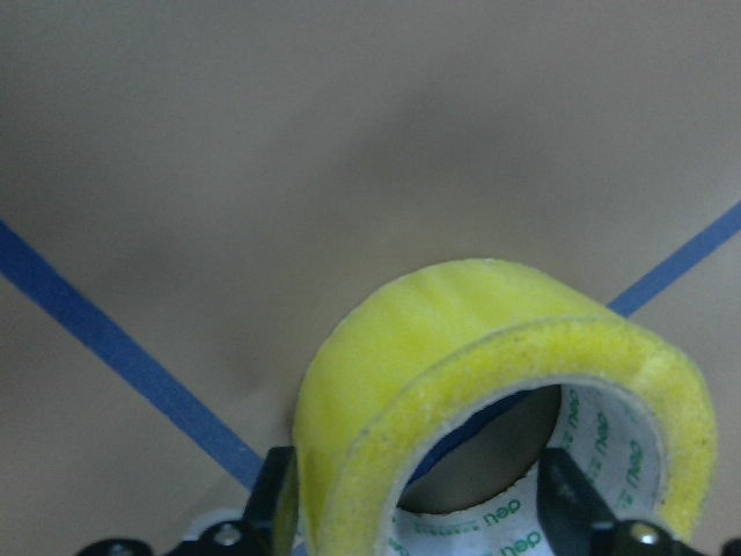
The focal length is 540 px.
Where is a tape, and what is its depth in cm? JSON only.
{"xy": [459, 336], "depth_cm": 12.6}
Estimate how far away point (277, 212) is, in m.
0.150
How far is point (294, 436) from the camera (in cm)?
16.5
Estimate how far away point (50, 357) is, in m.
0.147
